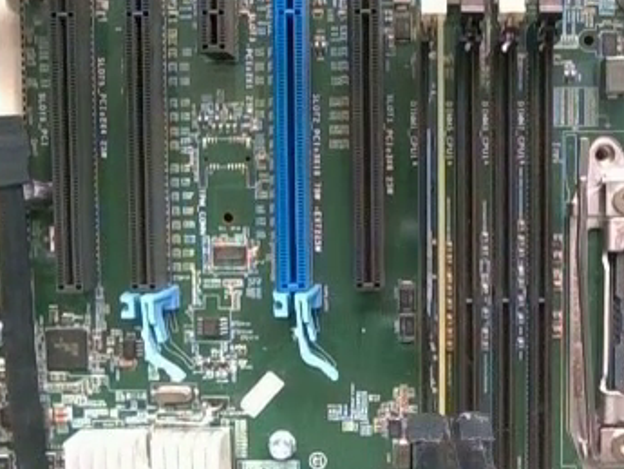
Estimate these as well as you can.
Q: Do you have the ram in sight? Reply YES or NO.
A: YES.
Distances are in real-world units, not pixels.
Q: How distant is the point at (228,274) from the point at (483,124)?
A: 8.4 cm.
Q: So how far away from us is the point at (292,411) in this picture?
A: 20.9 cm.
